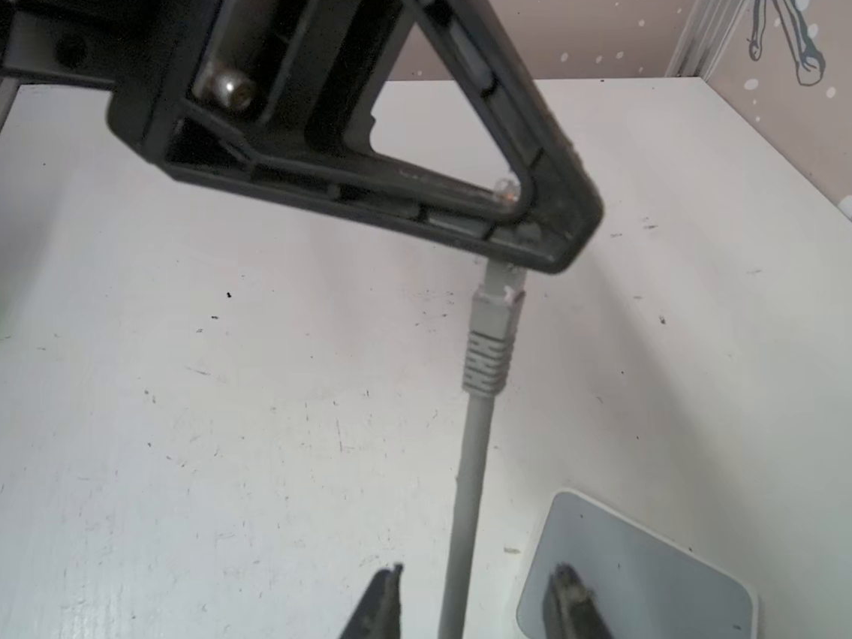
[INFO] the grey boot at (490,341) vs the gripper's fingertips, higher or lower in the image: higher
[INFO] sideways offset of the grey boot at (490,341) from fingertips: right by 0.5 centimetres
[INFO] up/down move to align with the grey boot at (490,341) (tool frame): up by 3.2 centimetres
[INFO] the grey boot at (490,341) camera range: 10.8 centimetres
